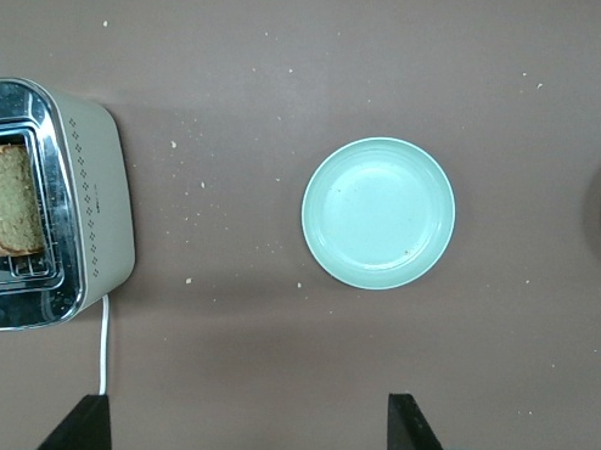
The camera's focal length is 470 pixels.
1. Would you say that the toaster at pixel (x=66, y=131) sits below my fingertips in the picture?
no
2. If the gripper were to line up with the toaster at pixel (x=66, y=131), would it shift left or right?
left
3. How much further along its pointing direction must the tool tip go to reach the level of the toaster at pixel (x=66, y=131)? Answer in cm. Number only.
31.0
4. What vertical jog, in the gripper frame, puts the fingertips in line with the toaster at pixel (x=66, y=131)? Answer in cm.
12.8 up
